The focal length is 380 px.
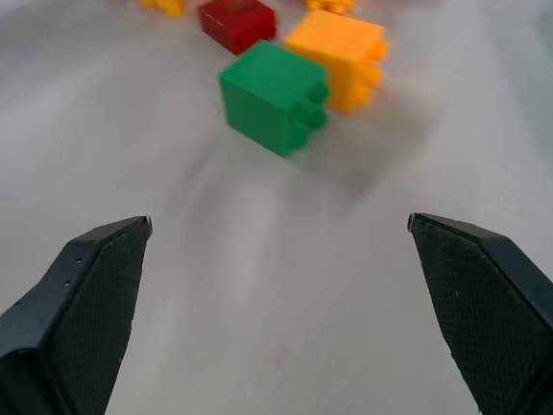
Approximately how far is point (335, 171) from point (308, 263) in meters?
0.047

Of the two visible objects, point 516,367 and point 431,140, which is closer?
point 516,367

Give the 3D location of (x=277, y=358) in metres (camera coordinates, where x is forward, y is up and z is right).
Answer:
(0.126, -0.050, 0.000)

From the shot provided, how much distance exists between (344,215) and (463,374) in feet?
0.278

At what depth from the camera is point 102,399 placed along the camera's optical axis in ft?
0.223

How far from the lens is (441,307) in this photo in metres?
0.088

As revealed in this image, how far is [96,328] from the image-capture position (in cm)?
6.7

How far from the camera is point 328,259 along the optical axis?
0.145m

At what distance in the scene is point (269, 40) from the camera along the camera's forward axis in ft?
0.727

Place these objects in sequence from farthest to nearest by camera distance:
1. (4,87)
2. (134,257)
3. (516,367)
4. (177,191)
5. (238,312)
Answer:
(4,87), (177,191), (238,312), (134,257), (516,367)

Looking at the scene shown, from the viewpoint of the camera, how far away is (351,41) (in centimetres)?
17.5

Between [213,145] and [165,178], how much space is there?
2.8 centimetres

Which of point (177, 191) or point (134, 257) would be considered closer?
point (134, 257)

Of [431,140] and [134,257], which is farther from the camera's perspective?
[431,140]

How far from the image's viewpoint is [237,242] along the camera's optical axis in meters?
0.152

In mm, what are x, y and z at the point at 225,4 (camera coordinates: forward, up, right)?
(217, 118, -30)

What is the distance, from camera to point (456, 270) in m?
0.081

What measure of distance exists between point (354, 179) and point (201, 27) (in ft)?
0.471

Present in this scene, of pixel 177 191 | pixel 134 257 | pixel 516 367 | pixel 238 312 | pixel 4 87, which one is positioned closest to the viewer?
pixel 516 367

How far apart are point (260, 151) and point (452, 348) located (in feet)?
0.393

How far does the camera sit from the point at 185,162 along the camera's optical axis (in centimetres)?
17.5

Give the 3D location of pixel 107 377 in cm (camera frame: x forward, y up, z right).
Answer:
(7.0, -3.2, -3.2)

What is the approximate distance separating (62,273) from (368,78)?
0.160 meters
